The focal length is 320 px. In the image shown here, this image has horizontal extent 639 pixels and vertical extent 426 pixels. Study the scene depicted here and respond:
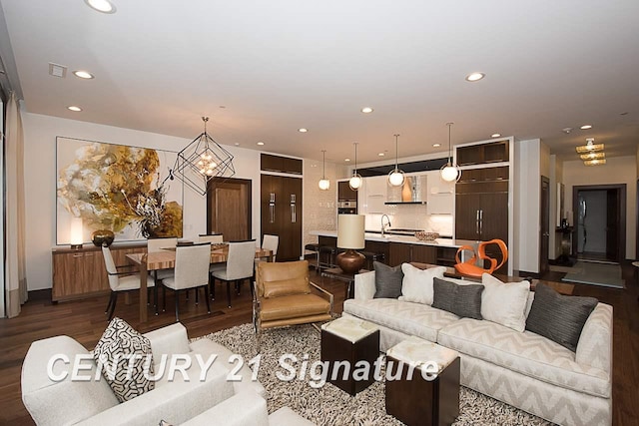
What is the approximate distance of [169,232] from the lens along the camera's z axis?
6.09m

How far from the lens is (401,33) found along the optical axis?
2.56m

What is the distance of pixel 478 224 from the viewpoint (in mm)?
6504

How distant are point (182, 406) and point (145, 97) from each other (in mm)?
3862

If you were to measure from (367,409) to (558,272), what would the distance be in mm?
6967

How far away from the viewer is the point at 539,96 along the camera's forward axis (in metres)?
3.93

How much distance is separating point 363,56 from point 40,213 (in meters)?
5.31

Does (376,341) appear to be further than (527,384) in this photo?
Yes

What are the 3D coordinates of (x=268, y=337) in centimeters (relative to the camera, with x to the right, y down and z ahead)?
(-56, 135, 343)

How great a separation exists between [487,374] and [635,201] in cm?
886

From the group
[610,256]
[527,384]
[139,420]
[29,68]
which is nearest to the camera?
[139,420]

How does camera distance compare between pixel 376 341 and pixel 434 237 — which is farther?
pixel 434 237

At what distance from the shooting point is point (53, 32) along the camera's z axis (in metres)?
2.58

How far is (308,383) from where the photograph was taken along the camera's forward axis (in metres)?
2.54

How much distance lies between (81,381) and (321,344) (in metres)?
1.78

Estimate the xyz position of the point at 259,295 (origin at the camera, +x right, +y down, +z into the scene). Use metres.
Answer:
(-0.66, 0.91, 3.47)

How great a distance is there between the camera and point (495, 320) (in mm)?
2654

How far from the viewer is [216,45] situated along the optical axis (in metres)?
2.76

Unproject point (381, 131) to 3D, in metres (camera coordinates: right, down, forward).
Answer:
(1.12, -1.46, 5.66)

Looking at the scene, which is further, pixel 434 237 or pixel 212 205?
pixel 212 205

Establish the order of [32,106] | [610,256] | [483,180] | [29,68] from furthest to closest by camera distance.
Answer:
[610,256]
[483,180]
[32,106]
[29,68]

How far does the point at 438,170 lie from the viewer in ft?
25.0

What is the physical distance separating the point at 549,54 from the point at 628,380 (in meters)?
2.90
